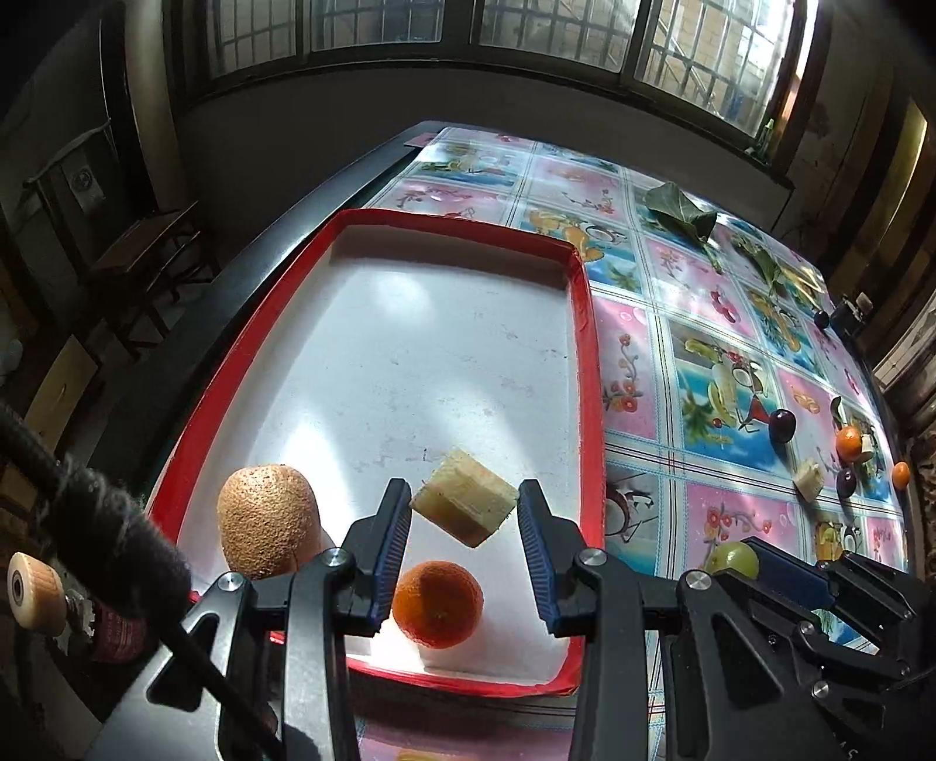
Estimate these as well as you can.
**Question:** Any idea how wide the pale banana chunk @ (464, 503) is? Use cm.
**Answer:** approximately 3 cm

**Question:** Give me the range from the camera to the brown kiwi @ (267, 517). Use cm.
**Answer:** approximately 12 cm

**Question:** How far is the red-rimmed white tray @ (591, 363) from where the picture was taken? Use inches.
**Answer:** approximately 8 in

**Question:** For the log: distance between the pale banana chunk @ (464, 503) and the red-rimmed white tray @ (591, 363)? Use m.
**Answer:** approximately 0.13 m

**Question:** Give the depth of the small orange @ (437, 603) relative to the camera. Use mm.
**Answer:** approximately 116 mm

